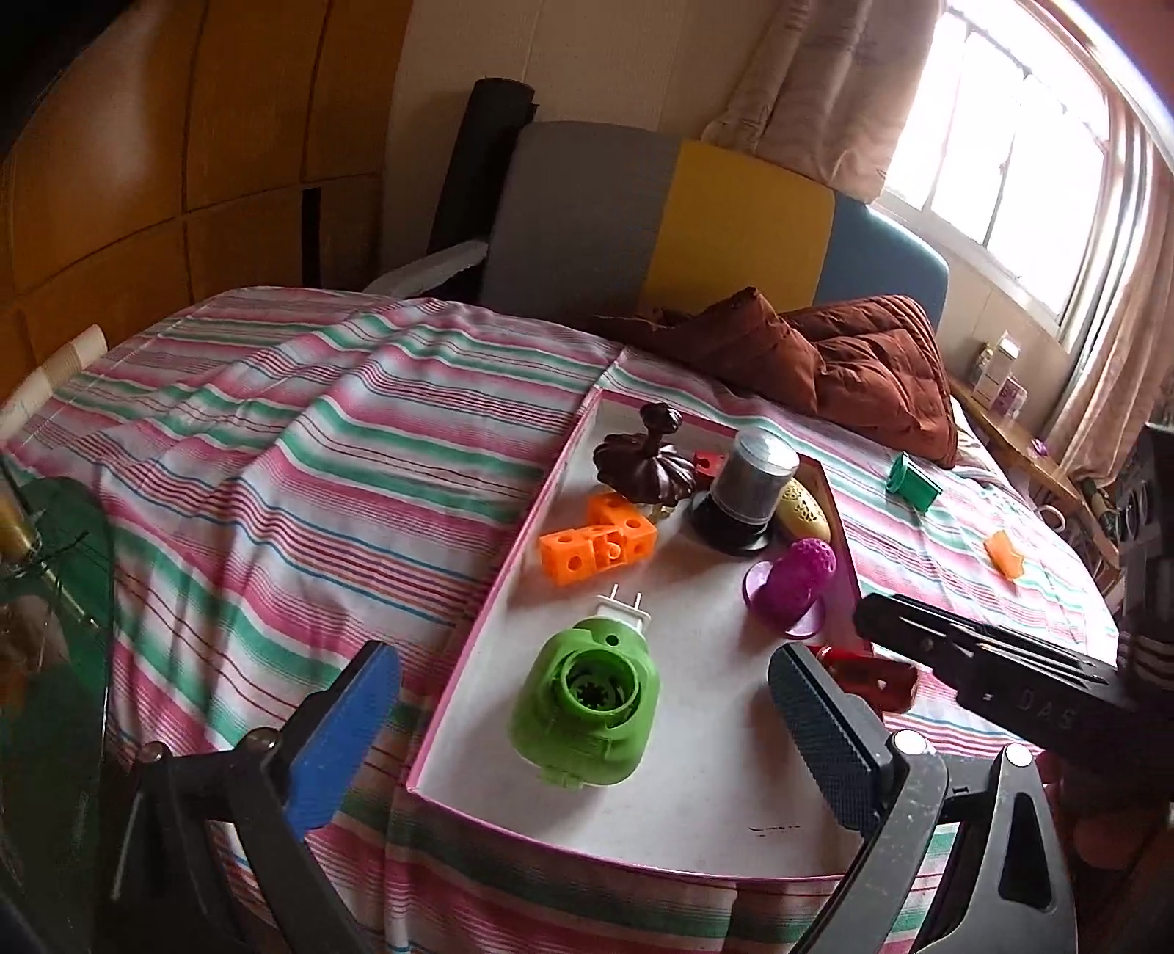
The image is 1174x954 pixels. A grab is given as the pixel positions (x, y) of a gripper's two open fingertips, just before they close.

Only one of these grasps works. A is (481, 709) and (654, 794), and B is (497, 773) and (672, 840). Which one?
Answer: A

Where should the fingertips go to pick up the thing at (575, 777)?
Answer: [[509, 666], [671, 723]]

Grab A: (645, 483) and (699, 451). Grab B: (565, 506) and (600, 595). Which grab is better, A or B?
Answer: A

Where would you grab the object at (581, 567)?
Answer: [[572, 503], [674, 542]]

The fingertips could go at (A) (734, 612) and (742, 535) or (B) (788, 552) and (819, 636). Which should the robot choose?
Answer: B

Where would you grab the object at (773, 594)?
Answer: [[756, 562], [825, 618]]

